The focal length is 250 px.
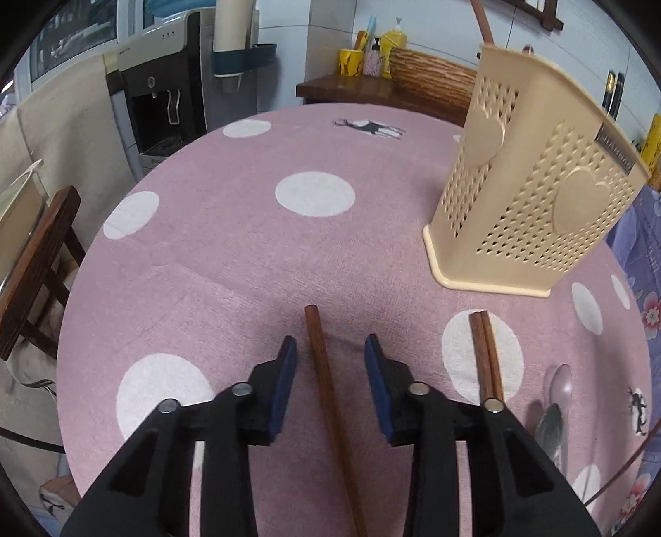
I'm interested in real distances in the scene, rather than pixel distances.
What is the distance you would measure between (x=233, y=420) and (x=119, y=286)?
6.08 inches

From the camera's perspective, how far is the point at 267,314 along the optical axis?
141 millimetres

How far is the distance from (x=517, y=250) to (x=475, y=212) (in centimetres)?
4.7

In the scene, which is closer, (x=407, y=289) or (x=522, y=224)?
(x=522, y=224)

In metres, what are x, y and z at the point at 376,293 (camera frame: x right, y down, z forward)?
(0.029, 0.010, 0.156)

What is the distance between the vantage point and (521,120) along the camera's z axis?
0.069m

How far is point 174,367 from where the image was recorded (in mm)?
115

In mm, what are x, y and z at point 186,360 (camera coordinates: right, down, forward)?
(-80, 46, 119)

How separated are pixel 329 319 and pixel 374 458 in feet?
0.265

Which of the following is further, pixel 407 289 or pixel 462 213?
pixel 407 289

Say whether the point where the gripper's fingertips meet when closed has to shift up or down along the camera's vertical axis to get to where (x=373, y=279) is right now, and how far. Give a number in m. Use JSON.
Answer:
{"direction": "up", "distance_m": 0.033}

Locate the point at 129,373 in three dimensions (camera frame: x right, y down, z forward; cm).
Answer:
(-11.9, 5.7, 10.6)

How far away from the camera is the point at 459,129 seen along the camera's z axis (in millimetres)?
408

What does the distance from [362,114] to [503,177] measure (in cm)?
35.6

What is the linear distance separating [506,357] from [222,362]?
6.95 inches

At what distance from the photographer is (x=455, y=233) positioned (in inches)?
5.68

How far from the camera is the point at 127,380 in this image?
0.340 feet

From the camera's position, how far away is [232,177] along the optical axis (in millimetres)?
221

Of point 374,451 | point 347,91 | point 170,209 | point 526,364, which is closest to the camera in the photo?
point 374,451

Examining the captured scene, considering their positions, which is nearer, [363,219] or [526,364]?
[526,364]

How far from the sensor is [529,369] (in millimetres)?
128

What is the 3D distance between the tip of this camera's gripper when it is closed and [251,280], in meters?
0.064

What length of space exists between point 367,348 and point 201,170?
241 mm

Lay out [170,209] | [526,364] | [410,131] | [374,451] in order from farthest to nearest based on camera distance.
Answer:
[410,131], [170,209], [526,364], [374,451]

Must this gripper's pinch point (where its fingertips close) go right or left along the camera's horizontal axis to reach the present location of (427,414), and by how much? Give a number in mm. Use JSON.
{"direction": "right", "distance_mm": 29}

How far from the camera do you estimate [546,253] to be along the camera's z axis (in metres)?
0.127

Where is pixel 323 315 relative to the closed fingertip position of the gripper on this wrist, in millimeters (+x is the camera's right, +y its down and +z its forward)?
(-4, -13, 14)
